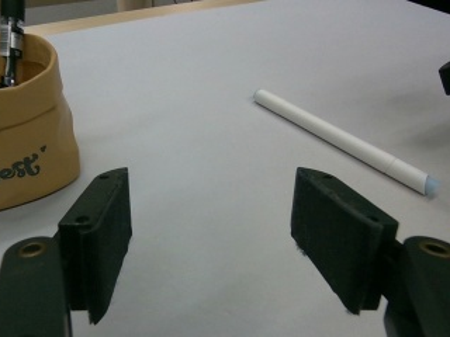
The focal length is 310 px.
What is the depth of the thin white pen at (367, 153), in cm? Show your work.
Physical size ~ 14.9 cm
Edge pixels: (254, 94), (435, 189)
Size in the image = sqrt((435 - 254)**2 + (189 - 94)**2) = 204 px
Depth = focal length * physical size / size in the image = 310 * 14.9 / 204 = 22.6 cm
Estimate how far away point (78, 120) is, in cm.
24.8
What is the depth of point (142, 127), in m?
0.245
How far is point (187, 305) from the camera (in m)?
0.146
